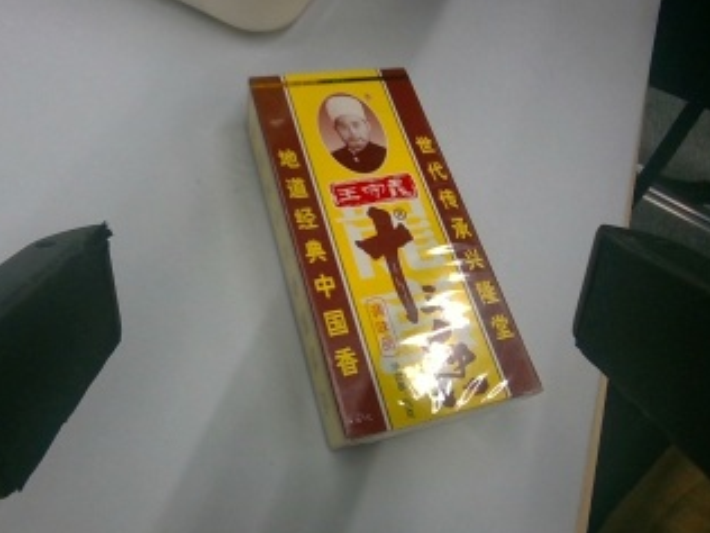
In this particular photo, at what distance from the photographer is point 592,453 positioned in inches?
6.24

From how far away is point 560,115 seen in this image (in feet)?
0.746

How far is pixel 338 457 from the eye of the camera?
0.137 m

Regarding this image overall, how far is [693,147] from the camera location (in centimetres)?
135.4

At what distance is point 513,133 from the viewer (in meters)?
0.214

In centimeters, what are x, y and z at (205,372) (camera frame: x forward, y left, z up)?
(13.8, 4.3, -3.1)

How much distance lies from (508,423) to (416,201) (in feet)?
0.246

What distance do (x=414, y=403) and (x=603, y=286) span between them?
0.193 feet

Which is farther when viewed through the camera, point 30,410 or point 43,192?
point 43,192

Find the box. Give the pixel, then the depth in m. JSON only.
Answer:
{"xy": [392, 257], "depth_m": 0.143}

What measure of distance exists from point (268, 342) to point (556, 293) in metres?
0.106

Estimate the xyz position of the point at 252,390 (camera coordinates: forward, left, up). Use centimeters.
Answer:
(13.9, 3.0, -3.6)

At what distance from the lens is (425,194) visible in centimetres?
15.6

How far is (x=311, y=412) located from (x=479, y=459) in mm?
52

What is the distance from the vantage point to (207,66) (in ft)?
0.616

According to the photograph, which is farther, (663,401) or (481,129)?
(481,129)

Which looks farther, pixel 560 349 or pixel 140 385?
pixel 560 349

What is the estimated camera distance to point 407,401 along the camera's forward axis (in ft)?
0.414
